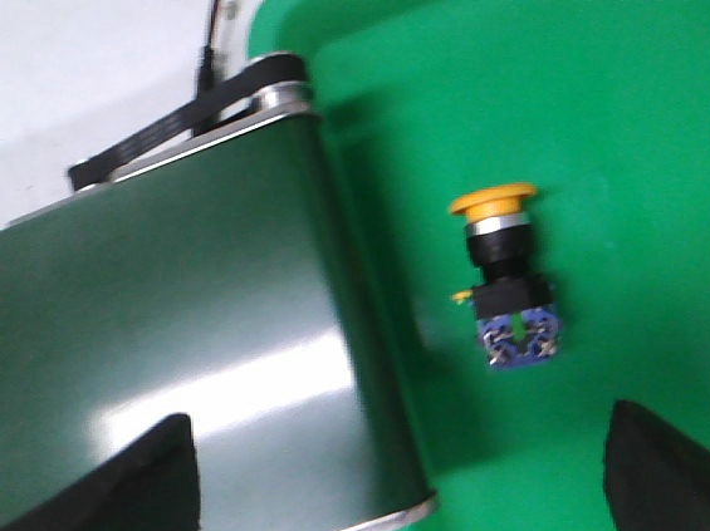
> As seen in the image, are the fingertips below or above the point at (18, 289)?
below
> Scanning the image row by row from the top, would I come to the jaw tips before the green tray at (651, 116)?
no
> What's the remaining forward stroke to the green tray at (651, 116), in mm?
approximately 198 millimeters
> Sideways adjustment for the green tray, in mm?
112 millimeters right
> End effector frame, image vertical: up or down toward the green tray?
up
